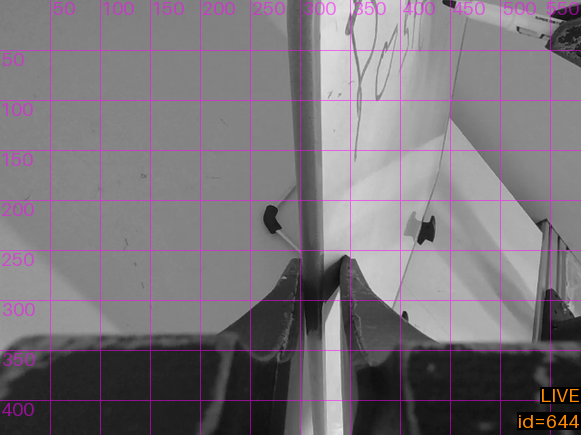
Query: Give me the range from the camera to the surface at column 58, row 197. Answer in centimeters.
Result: Maybe 26.4 cm.
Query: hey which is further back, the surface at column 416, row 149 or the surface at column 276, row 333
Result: That's the surface at column 416, row 149.
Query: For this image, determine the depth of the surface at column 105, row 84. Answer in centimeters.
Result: It's roughly 32.3 cm from the lens.
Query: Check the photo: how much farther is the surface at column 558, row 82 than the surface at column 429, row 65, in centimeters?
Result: About 38.4 cm further away.
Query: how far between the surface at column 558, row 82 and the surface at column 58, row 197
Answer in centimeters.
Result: Looks like 75.4 cm.
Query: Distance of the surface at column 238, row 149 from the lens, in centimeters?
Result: Depth: 36.8 cm.
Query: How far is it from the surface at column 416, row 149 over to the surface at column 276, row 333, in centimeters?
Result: About 24.1 cm.
